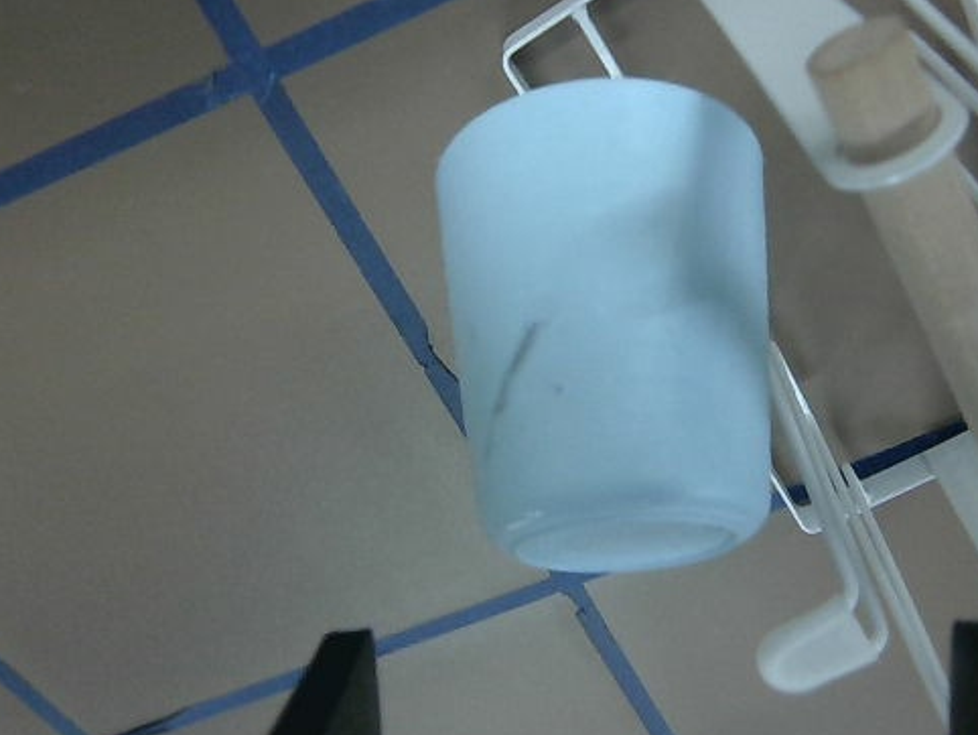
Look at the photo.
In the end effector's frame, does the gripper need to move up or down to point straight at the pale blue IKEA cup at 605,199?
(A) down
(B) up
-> B
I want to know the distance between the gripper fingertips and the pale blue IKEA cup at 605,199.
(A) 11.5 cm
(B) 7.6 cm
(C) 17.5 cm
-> B
